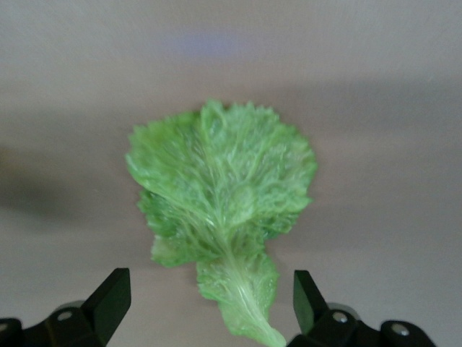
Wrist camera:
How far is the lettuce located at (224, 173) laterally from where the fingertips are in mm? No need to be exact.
right 6
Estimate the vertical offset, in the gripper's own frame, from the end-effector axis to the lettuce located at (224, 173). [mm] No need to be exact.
up 60
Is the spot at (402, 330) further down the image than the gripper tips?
yes
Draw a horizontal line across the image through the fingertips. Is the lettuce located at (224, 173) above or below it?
above
